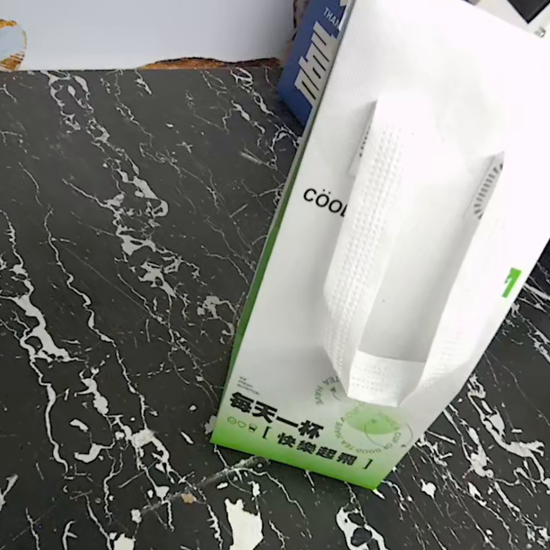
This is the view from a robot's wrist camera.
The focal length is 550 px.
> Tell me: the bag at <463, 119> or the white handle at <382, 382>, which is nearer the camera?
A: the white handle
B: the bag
B
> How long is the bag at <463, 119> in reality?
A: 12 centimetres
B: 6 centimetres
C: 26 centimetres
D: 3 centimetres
C
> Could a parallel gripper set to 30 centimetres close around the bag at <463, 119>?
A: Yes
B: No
A
